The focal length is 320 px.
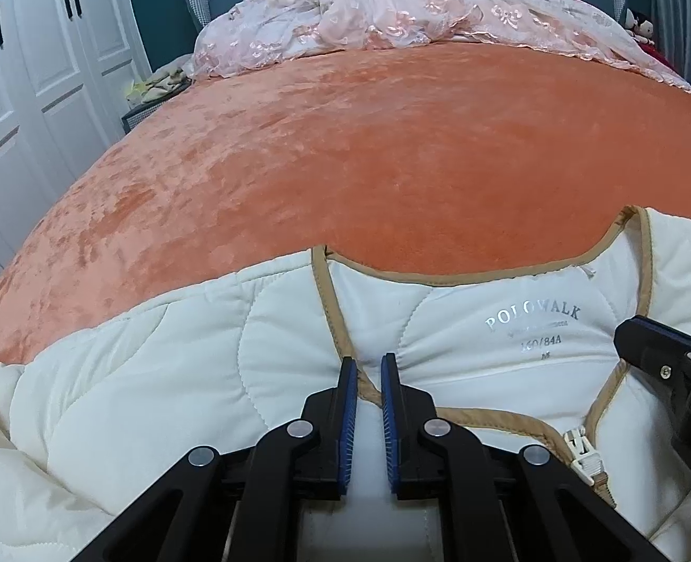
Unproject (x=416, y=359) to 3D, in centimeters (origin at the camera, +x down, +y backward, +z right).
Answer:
(2.8, -11.2, 2.5)

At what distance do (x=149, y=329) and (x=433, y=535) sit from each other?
0.140 metres

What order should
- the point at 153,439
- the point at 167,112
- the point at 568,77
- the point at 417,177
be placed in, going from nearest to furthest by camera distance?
the point at 153,439 → the point at 417,177 → the point at 568,77 → the point at 167,112

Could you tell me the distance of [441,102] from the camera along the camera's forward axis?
0.283 meters

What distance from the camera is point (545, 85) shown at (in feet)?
1.042

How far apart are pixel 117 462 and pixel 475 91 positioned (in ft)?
1.418

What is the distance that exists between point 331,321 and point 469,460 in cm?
7.6

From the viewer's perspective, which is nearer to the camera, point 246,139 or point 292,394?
point 292,394

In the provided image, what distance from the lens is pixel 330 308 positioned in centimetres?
12.8

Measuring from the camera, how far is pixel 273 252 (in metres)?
0.157

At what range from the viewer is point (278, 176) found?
0.712ft

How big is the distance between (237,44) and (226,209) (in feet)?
2.686

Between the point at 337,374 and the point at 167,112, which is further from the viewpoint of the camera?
the point at 167,112

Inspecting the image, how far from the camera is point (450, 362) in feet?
0.357

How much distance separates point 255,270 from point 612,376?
0.157m

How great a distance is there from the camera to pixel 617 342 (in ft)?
0.308

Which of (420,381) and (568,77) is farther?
(568,77)

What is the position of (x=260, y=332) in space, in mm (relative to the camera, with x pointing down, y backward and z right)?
(20, -124, -34)

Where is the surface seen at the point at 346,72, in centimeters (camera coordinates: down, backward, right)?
(-33.9, -45.0, -0.5)

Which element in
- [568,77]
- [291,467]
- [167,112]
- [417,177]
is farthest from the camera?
[167,112]

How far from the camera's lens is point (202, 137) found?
33.6 cm

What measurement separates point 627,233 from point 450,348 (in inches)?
4.97

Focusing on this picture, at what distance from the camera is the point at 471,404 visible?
9.6 centimetres
